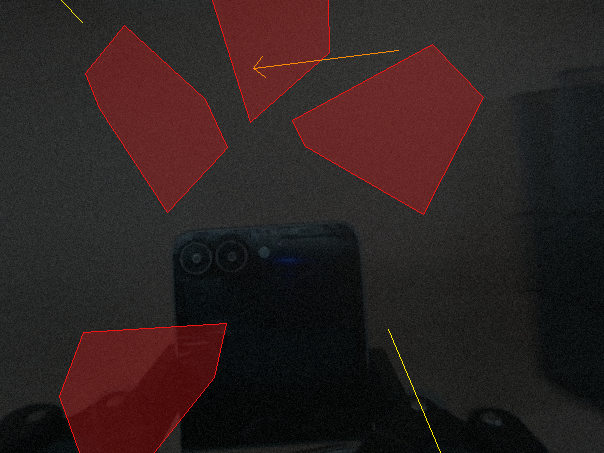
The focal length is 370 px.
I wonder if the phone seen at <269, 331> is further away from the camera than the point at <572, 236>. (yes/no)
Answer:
no
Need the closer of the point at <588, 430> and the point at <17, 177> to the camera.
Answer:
point at <17, 177>
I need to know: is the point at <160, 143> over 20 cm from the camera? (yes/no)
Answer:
yes
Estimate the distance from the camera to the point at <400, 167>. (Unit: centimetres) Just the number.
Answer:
40.3
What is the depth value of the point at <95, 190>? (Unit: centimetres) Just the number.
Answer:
37.6
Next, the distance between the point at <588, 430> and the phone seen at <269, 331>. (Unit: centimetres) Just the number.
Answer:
49.3
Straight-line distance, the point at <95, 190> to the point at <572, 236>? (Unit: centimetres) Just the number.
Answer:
47.8
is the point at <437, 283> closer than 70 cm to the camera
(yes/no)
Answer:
yes
